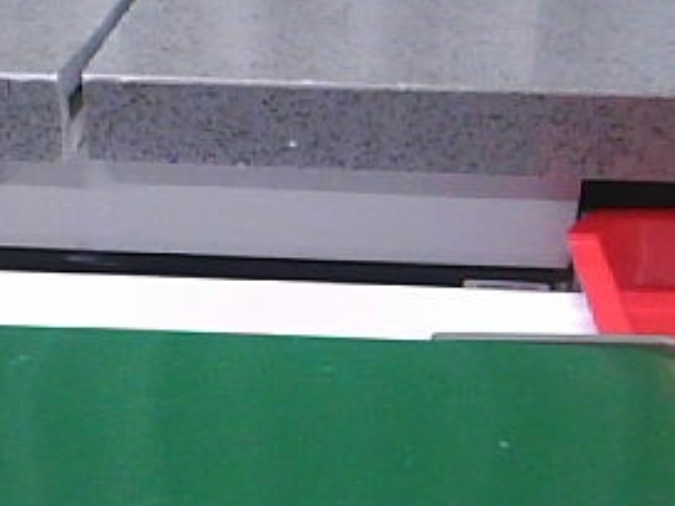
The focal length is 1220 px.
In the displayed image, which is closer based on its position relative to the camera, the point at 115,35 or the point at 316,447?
the point at 316,447

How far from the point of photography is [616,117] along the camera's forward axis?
519 millimetres

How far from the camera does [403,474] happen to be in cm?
31.0

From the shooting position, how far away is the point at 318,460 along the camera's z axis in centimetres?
31.5

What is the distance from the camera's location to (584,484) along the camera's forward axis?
0.31 m

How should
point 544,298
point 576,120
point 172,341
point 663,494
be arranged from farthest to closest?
point 544,298
point 576,120
point 172,341
point 663,494

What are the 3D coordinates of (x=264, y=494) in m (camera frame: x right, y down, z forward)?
(-0.018, 0.060, 0.300)

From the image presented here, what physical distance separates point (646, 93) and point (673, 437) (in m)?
0.22

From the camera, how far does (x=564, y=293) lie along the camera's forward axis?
557mm

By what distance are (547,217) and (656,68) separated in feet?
0.26

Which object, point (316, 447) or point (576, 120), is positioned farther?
point (576, 120)

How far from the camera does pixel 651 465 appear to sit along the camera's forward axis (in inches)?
12.59

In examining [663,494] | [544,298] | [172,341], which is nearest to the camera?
[663,494]

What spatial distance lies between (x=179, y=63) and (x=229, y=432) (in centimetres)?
25.5

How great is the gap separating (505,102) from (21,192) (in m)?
0.22

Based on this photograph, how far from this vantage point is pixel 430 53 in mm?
560

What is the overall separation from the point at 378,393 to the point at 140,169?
23.5 centimetres

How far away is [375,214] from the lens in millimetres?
556

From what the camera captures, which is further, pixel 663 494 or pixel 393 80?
pixel 393 80

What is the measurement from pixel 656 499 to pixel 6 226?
0.35 m

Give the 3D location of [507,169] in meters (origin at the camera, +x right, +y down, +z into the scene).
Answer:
(0.072, -0.035, 0.531)

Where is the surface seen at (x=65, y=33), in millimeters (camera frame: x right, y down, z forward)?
(-126, -102, 569)

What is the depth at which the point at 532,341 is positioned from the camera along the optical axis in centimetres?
37.5
